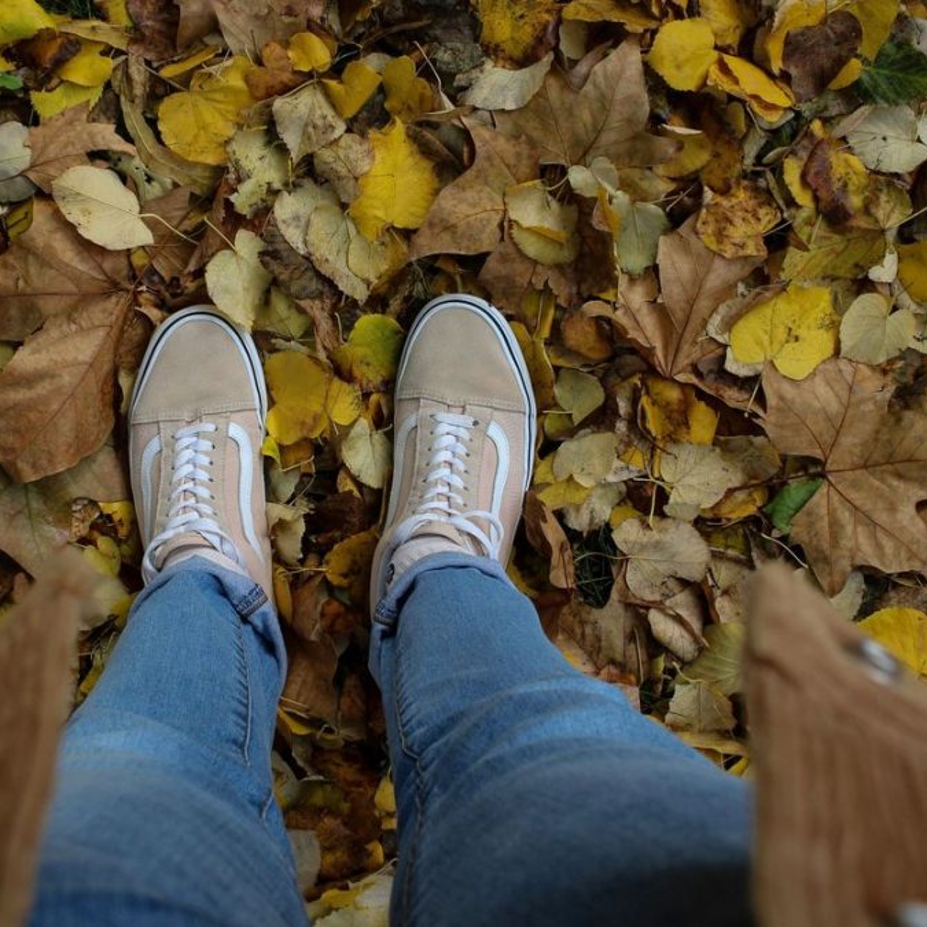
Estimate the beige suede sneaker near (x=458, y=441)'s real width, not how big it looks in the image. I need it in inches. Approximately 4.2 inches.
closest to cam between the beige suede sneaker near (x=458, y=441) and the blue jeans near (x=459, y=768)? Closer: the blue jeans
